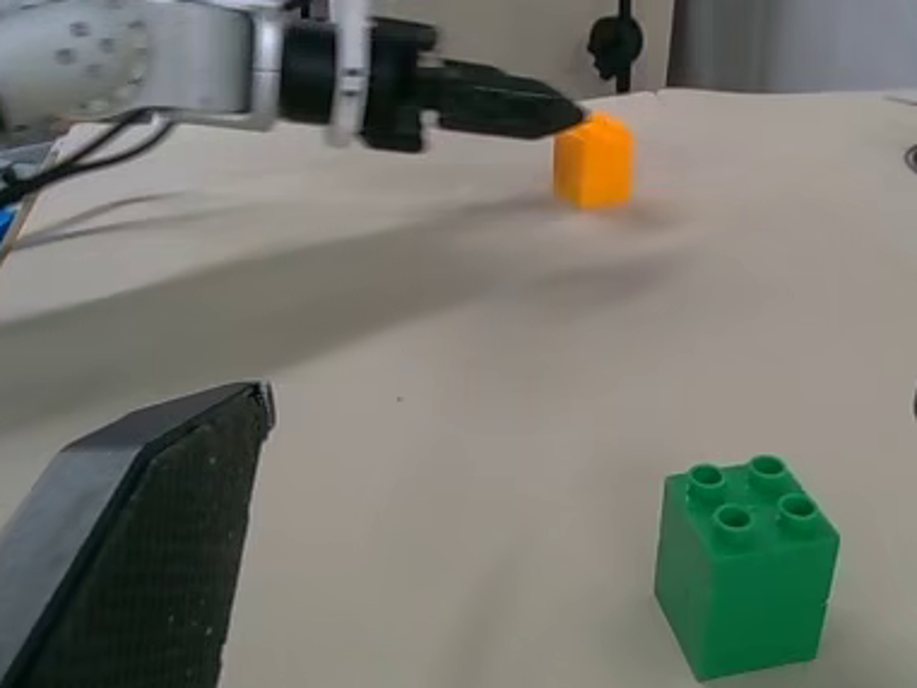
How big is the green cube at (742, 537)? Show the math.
Physical size ≈ 5.0 cm
Endpoints: (732, 465), (762, 669)
Size in pixels = √((762 − 732)² + (669 − 465)²) = 206 px
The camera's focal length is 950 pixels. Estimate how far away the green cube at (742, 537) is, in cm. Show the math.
Distance from the camera = focal length × physical size / size in pixels = 950 × 5.0 / 206 = 23.1 cm
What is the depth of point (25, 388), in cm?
33.7
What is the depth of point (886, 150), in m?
0.628
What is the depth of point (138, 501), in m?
0.071
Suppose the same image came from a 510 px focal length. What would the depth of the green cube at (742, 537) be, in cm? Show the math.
Distance from the camera = focal length × physical size / size in pixels = 510 × 5.0 / 206 = 12.4 cm
